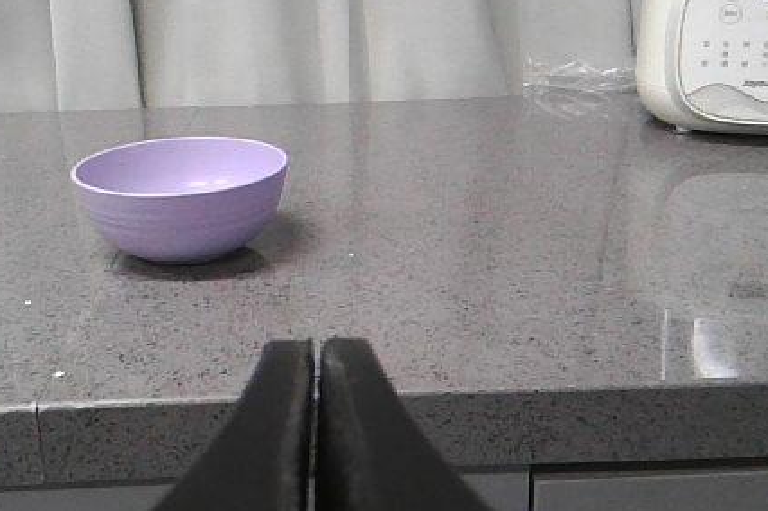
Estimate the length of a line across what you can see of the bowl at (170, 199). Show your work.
Actual size ≈ 11.3 cm
Edge pixels: (81, 199), (277, 199)
Size in the image = 277 − 81 = 196 px
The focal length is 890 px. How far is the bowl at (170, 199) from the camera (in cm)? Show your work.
Distance = focal length × actual size ÷ size in the image = 890 × 11.3 ÷ 196 = 51.3 cm
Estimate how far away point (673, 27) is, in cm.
76.3
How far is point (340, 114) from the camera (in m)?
0.941
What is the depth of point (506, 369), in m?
0.411
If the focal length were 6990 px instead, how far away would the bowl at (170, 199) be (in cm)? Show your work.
Distance = focal length × actual size ÷ size in the image = 6990 × 11.3 ÷ 196 = 403.0 cm
